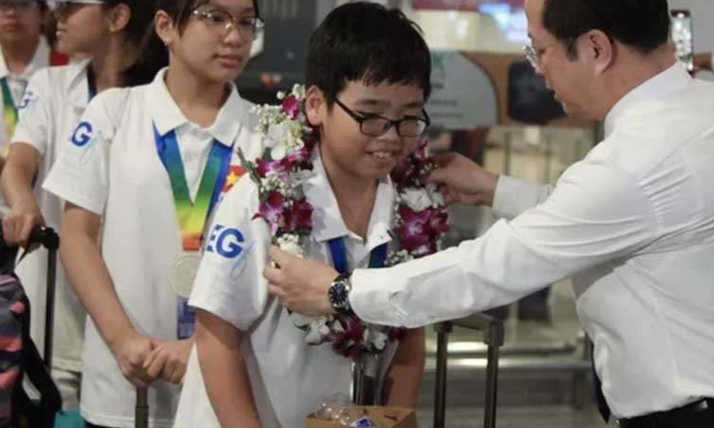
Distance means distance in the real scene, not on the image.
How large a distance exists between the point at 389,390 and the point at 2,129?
3375mm

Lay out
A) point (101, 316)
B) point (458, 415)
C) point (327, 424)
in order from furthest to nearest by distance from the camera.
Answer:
point (458, 415) > point (101, 316) > point (327, 424)

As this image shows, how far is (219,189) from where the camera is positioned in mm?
3380

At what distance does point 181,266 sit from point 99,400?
1.32ft

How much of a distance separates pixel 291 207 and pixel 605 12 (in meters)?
0.69

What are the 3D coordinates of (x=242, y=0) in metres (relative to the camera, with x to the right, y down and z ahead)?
(-0.28, -0.52, 3.46)

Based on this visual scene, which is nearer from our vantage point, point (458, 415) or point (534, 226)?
point (534, 226)

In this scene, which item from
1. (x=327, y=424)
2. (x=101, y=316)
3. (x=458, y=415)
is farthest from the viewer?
(x=458, y=415)

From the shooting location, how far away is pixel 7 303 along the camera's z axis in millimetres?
3498

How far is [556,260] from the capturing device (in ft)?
8.39

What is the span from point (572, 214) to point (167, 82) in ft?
4.38

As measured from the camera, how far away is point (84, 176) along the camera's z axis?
3.41m

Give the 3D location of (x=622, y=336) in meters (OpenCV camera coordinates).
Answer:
(0.48, 0.22, 2.59)

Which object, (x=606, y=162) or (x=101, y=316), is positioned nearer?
(x=606, y=162)

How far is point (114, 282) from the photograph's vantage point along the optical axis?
3.40 meters

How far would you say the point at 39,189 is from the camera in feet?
14.4

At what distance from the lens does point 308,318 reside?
273 centimetres

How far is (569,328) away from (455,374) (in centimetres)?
116

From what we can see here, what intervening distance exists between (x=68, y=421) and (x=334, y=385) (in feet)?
2.72

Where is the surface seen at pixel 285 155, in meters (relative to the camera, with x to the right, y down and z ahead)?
(-0.14, -0.12, 2.82)

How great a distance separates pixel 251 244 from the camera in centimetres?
276

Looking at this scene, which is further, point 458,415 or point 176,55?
point 458,415

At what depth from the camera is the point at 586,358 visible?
7331mm
